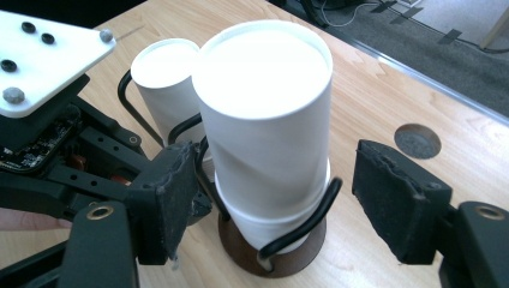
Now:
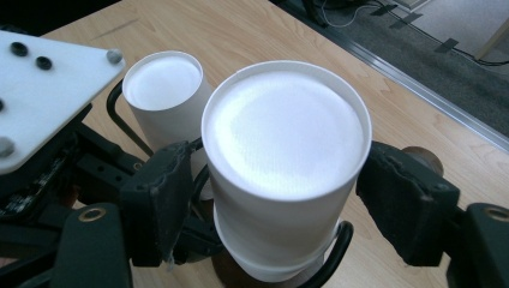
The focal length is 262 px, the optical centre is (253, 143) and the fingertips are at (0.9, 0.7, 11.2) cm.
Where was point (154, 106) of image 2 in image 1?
[157, 84]
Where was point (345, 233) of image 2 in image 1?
[333, 185]
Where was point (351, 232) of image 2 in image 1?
[339, 184]
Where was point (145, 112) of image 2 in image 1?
[150, 89]
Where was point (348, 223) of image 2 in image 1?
[337, 178]
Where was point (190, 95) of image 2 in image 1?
[189, 73]
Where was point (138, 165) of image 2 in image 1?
[134, 138]
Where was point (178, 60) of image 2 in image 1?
[180, 47]
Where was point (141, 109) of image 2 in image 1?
[145, 87]
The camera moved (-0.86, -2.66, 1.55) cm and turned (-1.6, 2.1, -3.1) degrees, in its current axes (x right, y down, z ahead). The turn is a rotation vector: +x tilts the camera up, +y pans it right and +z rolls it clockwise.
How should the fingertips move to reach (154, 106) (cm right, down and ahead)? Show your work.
Match in image 1: (157, 84)
Lens distortion: small
Corrected for the turn = (157, 84) rotated by (1.6, -2.1, 3.1) degrees = (149, 70)
Disparity in y = 70 - 106 = -36 px
Pixels from centre = 70 - 143 = -73 px
Depth = (focal length · move down - pixels from centre · move ahead) / disparity = (262 · (-2.66) - (-73) · 1.55) / (-36) = (-696.92 - (-113.15)) / (-36) = -583.77 / (-36) = 16.2 cm
Right of the camera = (x - centre x) · depth / focal length = (154 - 253) · 16.2 / 262 = -6.1 cm
Down from the camera = (y - centre y) · depth / focal length = (106 - 143) · 16.2 / 262 = -2.3 cm
Offset = (right, down, depth) - fingertips = (-6.1, -2.3, 16.2) - (0.9, 0.7, 11.2) = (-7.0, -3.0, 5.0) cm
Would the fingertips close on that exact spot? no
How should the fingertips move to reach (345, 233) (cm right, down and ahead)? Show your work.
Match in image 1: (333, 185)
Lens distortion: small
Corrected for the turn = (333, 185) rotated by (1.6, -2.1, 3.1) degrees = (320, 181)
Disparity in y = 181 - 233 = -52 px
Pixels from centre = 181 - 143 = 38 px
Depth = (focal length · move down - pixels from centre · move ahead) / disparity = (262 · (-2.66) - 38 · 1.55) / (-52) = (-696.92 - 58.9) / (-52) = -755.82 / (-52) = 14.5 cm
Right of the camera = (x - centre x) · depth / focal length = (345 - 253) · 14.5 / 262 = 5.1 cm
Down from the camera = (y - centre y) · depth / focal length = (233 - 143) · 14.5 / 262 = 5.0 cm
Offset = (right, down, depth) - fingertips = (5.1, 5.0, 14.5) - (0.9, 0.7, 11.2) = (4.2, 4.3, 3.3) cm
Would the fingertips close on that exact spot? no
